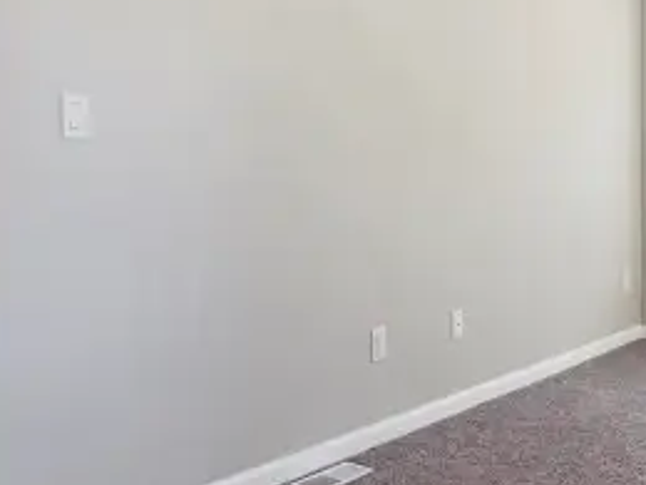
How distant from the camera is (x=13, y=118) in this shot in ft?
6.48

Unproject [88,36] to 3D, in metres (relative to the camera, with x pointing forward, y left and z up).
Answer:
(2.10, 0.60, 0.53)

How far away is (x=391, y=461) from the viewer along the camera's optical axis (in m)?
2.88

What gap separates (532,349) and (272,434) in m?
1.74

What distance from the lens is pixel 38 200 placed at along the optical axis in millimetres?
2026

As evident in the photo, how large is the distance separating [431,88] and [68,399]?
6.10ft

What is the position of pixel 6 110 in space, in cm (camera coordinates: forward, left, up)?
(196, 75, 31)

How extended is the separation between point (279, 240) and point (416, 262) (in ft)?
2.52

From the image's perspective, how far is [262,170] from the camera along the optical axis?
257cm

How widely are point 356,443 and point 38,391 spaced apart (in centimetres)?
127

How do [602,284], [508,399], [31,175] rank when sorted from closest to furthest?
[31,175] < [508,399] < [602,284]

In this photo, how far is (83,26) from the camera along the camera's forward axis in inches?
82.4

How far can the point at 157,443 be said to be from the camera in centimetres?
233

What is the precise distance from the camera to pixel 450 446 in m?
3.03

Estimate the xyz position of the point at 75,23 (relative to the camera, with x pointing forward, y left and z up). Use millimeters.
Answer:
(2079, 623, 557)

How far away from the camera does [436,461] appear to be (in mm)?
2874

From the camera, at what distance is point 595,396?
3680 mm

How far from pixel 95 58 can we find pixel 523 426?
7.09 ft

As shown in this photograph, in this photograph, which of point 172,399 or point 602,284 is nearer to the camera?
point 172,399

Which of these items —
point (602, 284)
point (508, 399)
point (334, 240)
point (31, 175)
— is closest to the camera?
point (31, 175)

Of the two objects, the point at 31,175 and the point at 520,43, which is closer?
the point at 31,175

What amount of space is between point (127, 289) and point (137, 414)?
0.34 m

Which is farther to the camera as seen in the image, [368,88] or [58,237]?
[368,88]
